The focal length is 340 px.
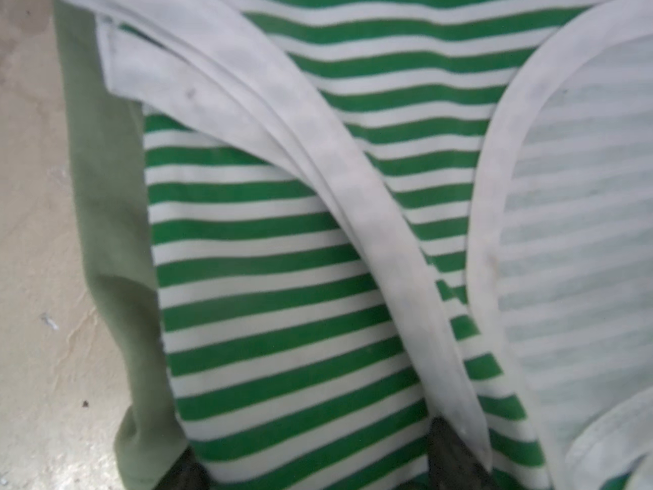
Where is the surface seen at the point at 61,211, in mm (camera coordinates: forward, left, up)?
(118, 92, 11)

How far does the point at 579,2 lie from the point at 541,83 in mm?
28

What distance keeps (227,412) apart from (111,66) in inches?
3.36

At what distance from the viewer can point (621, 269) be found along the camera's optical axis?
115mm

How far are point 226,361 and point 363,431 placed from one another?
4.3 cm

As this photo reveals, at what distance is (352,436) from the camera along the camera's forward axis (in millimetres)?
94

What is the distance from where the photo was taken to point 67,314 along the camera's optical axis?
0.390 ft

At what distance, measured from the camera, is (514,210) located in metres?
0.109

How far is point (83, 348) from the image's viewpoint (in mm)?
120

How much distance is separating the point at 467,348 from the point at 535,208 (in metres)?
0.048

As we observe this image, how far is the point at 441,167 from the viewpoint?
0.105 metres

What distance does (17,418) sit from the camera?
0.116 meters

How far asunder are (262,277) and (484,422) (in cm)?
7.5

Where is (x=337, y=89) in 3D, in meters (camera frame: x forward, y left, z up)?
(0.099, -0.003, 0.042)

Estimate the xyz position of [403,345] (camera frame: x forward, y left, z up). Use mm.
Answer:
(96, -22, -27)

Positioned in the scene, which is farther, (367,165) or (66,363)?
(66,363)

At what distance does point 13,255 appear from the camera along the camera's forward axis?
0.115 m

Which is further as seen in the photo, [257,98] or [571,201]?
[571,201]

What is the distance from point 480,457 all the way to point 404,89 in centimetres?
10.4

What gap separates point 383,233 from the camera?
0.093 m

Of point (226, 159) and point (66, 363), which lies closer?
point (226, 159)
